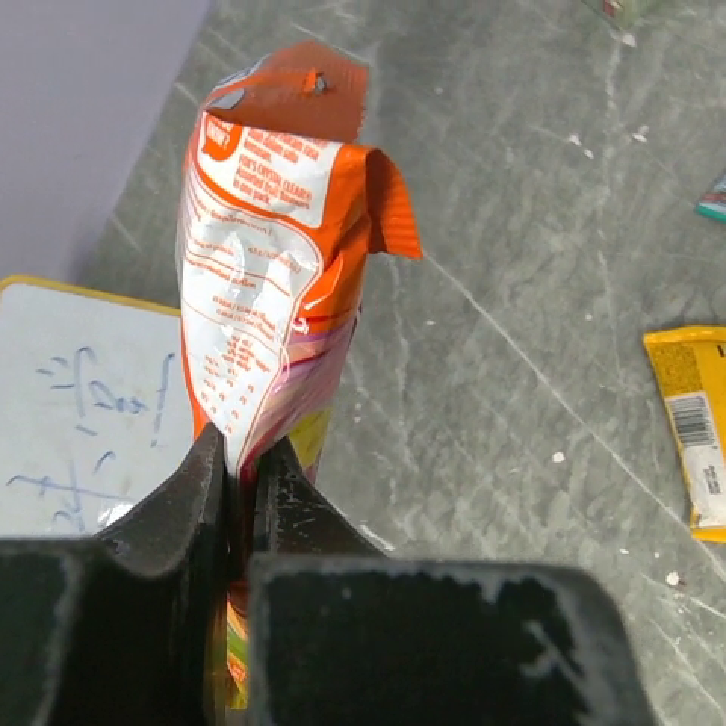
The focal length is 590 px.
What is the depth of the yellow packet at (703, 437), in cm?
35.4
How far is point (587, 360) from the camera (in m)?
0.398
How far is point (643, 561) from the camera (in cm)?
36.8
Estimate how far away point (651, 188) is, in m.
0.396
